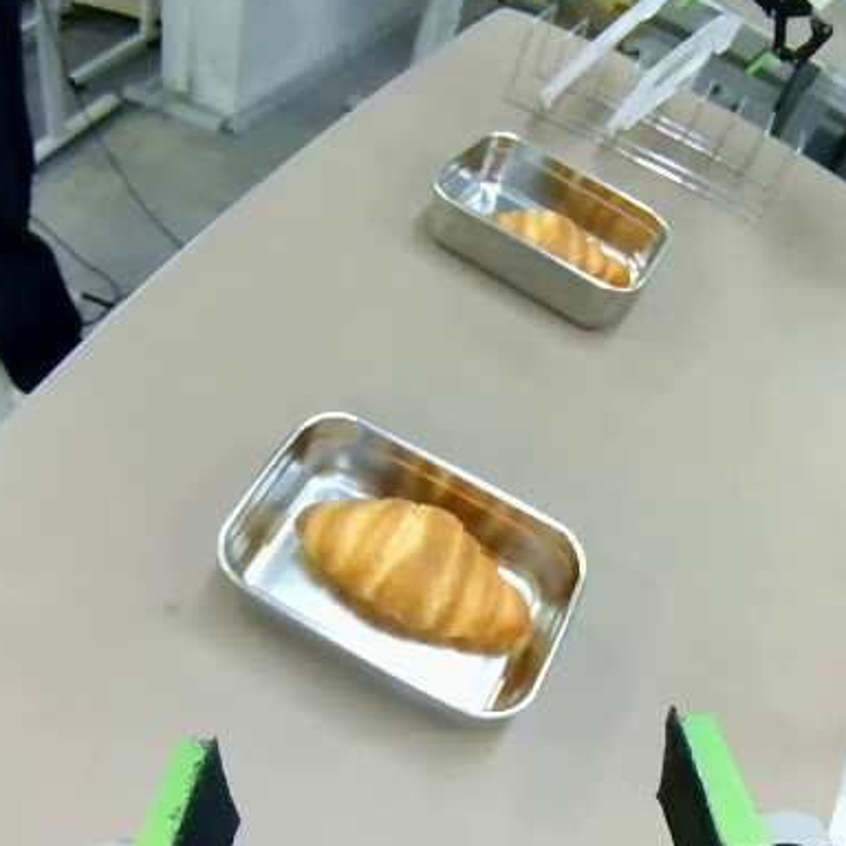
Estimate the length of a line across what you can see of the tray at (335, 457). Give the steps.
Actual size ≈ 19.3 cm
Edges: (251, 485), (556, 644)
Size in the image = √((556 − 251)² + (644 − 485)²) = 344 px
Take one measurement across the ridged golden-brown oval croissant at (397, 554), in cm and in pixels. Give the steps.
Actual size ≈ 12.8 cm
Edges: (337, 500), (502, 649)
Size in the image = √((502 − 337)² + (649 − 500)²) = 222 px
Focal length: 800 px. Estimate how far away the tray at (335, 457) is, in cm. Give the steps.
Depth = focal length × actual size ÷ size in the image = 800 × 19.3 ÷ 344 = 44.9 cm
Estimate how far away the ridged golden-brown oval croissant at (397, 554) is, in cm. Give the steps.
Depth = focal length × actual size ÷ size in the image = 800 × 12.8 ÷ 222 = 46.1 cm
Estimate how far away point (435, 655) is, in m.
0.459
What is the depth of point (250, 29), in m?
1.792
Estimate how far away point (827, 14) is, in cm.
131.9
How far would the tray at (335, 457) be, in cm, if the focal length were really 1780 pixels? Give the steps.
Depth = focal length × actual size ÷ size in the image = 1780 × 19.3 ÷ 344 = 99.9 cm
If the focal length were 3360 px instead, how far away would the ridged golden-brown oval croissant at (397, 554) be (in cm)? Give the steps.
Depth = focal length × actual size ÷ size in the image = 3360 × 12.8 ÷ 222 = 193.7 cm
